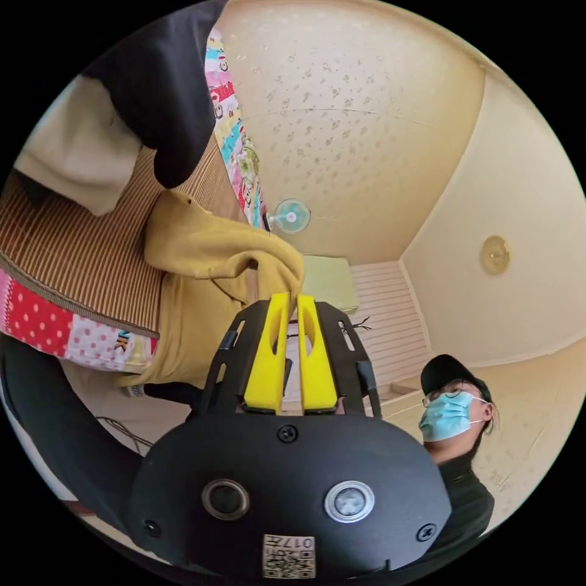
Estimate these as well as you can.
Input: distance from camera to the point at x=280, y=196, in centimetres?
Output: About 180.5 cm
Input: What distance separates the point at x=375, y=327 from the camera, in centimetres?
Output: About 294.3 cm
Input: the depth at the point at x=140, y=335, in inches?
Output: About 9.2 in
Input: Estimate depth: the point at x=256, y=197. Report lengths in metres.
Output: About 1.450 m
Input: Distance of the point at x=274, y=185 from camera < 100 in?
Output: Yes
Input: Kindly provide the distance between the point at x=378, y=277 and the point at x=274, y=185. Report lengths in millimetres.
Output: About 2688 mm
